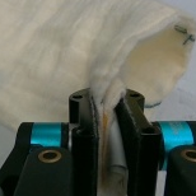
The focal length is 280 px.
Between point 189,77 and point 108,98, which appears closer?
point 108,98

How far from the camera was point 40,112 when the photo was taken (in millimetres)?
153

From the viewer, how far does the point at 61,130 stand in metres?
0.082

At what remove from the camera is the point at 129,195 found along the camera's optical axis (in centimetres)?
8.4

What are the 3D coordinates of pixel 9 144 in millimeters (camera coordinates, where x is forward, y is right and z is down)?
(180, -59, 31)

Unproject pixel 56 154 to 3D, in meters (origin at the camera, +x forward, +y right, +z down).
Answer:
(0.069, -0.011, 0.014)

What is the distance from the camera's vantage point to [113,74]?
109 millimetres

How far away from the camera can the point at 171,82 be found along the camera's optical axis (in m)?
0.165

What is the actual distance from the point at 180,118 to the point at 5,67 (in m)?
0.115

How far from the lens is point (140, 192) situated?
3.16 inches

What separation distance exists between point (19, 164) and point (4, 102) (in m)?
0.095

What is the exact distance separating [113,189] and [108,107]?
2.8 cm

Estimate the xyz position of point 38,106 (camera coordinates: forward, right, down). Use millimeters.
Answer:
(154, -34, 5)

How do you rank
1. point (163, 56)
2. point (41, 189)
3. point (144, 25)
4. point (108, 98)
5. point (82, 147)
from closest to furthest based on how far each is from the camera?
point (41, 189) → point (82, 147) → point (108, 98) → point (144, 25) → point (163, 56)

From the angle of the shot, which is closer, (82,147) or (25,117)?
(82,147)

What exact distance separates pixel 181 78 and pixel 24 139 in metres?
0.152

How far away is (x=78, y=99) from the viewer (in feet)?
0.318

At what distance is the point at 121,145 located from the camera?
9.0 cm

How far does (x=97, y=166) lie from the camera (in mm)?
80

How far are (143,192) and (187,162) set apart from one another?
0.019 metres

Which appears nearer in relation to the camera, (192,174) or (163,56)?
(192,174)

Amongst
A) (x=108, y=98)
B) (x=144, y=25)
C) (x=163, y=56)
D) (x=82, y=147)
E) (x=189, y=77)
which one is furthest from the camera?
(x=189, y=77)

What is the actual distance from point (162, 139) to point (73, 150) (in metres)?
0.025
